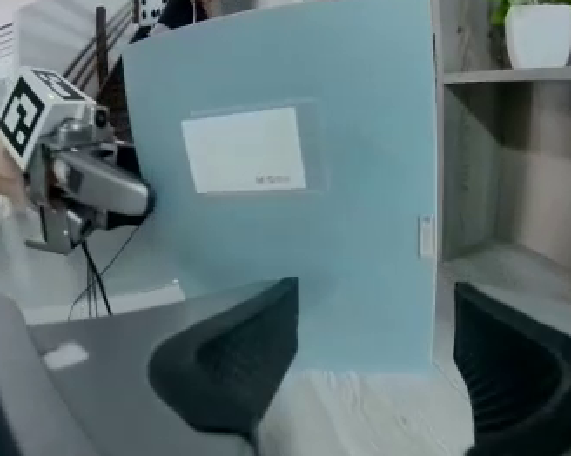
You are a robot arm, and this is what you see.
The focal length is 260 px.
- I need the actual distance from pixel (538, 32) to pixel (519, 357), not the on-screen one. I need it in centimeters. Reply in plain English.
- Close to 28.3 centimeters.
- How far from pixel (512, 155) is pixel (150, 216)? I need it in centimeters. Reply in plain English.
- My estimate is 45.3 centimeters.
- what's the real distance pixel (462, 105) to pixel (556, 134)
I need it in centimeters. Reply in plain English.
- It's about 14.1 centimeters.
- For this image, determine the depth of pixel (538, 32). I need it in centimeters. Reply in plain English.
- Approximately 12.2 centimeters.
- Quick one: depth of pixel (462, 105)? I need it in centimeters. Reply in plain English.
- Maybe 25.6 centimeters.
